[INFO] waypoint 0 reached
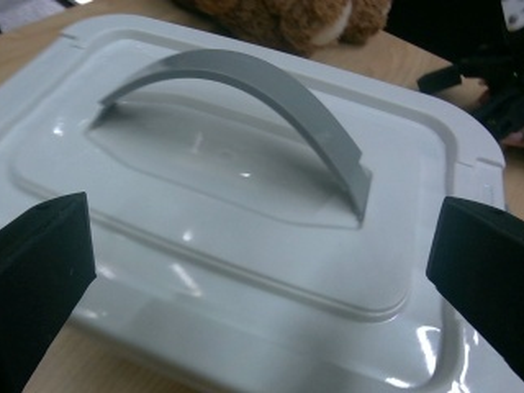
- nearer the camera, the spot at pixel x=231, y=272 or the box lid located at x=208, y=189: The spot at pixel x=231, y=272.
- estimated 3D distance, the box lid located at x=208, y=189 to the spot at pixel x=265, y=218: 2.7 cm.
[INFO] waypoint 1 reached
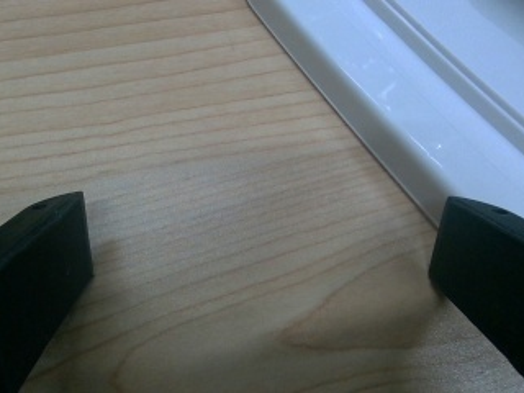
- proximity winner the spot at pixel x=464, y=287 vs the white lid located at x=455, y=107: The spot at pixel x=464, y=287.
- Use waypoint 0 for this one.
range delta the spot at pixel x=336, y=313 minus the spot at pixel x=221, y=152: -3.4 cm.
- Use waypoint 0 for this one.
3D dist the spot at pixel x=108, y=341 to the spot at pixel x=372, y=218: 11.0 cm.
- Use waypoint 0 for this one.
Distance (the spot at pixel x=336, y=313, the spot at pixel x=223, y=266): 4.2 cm.
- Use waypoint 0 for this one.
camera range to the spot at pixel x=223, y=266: 12.7 cm.
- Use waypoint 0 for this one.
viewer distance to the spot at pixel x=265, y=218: 14.3 cm.
